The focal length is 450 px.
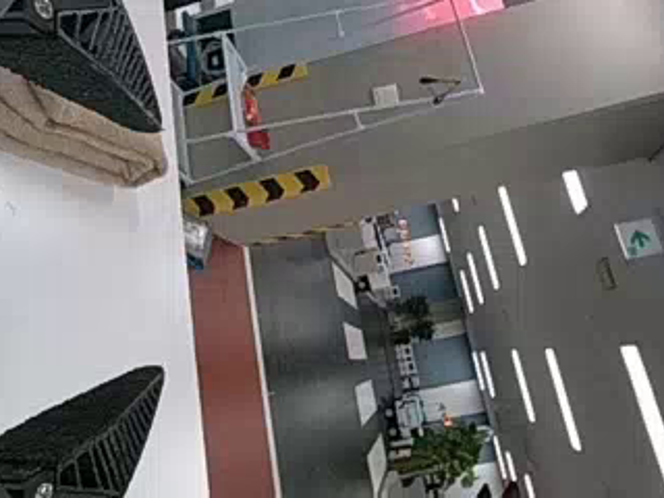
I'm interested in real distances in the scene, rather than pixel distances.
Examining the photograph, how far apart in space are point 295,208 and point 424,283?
9.001 meters

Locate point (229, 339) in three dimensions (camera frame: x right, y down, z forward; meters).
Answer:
(-0.621, 0.546, 2.743)

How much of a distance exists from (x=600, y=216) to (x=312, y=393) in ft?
9.687

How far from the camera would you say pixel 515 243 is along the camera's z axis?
20.753 ft

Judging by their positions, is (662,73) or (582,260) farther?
(582,260)

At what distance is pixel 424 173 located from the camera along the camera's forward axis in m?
2.402

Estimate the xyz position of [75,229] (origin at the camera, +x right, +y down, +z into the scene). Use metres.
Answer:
(-0.226, -0.017, 0.400)

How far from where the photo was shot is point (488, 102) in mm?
2164

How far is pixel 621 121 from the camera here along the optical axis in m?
2.197

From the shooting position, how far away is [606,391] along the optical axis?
434.0cm

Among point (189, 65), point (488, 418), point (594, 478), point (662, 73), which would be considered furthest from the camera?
point (488, 418)

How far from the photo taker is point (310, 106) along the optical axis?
2367 millimetres

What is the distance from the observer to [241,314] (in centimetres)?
302.2

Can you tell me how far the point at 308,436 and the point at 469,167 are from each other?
2.667 metres

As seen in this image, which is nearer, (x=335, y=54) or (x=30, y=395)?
(x=30, y=395)

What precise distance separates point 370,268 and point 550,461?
4.626 meters

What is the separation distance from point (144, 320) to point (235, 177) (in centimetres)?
196.7

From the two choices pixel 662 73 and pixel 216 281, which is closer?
pixel 662 73

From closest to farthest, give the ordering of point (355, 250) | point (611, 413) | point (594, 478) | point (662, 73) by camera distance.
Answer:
point (662, 73) < point (611, 413) < point (594, 478) < point (355, 250)

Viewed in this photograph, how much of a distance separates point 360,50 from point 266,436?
244.0 centimetres

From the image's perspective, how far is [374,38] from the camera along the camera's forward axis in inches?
93.60

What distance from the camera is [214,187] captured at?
2.365 metres

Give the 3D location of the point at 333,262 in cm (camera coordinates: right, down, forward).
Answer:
(1.9, 21.2, 713.0)
